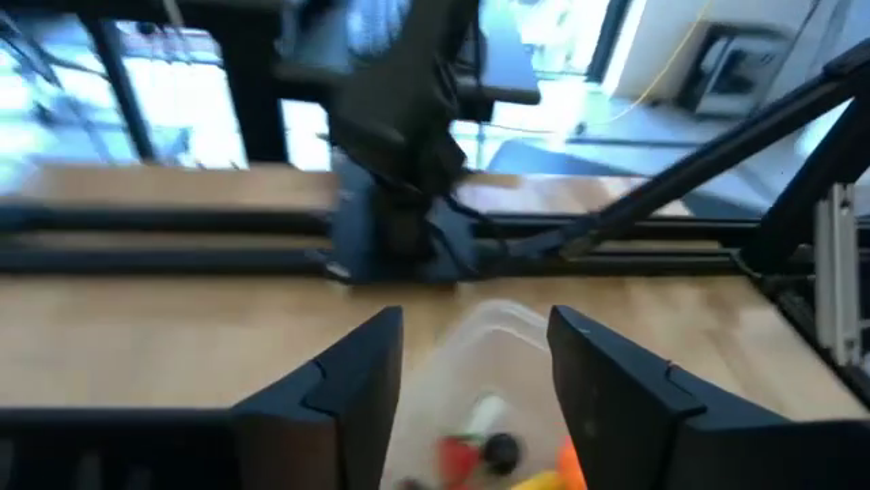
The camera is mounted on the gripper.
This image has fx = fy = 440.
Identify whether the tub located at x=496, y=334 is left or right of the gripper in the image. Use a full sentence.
Relative to the gripper, the tub located at x=496, y=334 is on the right.
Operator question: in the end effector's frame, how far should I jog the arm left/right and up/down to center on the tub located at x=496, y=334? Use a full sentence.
The alignment correction needed for the tub located at x=496, y=334 in the gripper's frame is 2.6cm to the right and 9.0cm down.
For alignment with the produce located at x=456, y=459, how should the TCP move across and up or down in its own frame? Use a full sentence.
The alignment correction needed for the produce located at x=456, y=459 in the gripper frame is 0.1cm to the left and 14.5cm down.
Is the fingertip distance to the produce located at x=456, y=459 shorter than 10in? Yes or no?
yes
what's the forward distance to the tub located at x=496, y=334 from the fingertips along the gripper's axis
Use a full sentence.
The gripper's remaining advance to be level with the tub located at x=496, y=334 is 14.7cm.
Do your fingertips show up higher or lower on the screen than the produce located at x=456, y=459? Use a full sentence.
In the photo, the fingertips appear higher than the produce located at x=456, y=459.
